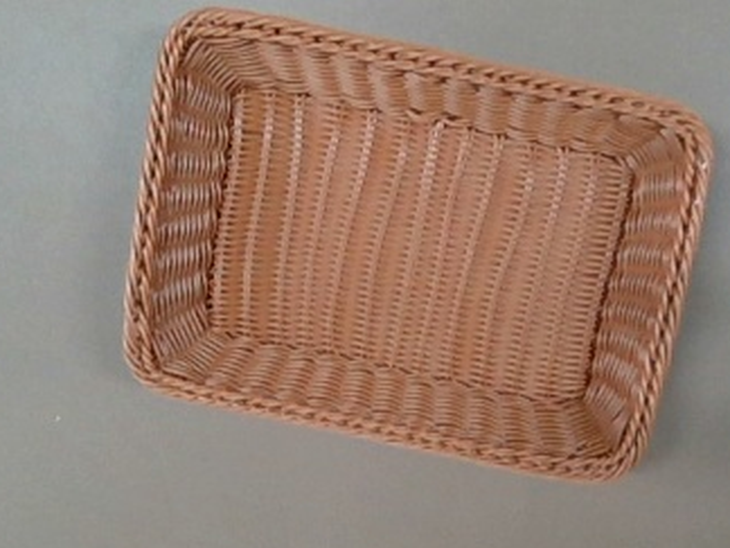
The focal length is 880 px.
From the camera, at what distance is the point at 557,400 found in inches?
23.79

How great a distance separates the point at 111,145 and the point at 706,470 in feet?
1.571

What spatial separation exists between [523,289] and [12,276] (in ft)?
1.193

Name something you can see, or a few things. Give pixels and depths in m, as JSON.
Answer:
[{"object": "brown wicker basket", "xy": [417, 246], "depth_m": 0.606}]

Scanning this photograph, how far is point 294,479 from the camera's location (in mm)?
639

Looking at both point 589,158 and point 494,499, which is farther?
point 494,499

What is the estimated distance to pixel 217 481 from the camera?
0.646 metres

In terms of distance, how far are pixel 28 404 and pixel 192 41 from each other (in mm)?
294

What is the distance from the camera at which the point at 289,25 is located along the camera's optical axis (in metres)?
0.544

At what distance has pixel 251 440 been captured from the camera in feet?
2.098

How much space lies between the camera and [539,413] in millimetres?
593

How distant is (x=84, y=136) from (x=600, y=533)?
1.516ft

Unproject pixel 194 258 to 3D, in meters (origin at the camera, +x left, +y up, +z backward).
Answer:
(0.114, 0.010, -0.609)

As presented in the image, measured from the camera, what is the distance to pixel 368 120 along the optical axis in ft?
1.970

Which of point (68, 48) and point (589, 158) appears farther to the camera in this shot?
point (68, 48)

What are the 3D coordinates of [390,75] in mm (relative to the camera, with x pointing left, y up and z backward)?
(-17, 123, -556)

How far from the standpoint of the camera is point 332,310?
0.617 metres
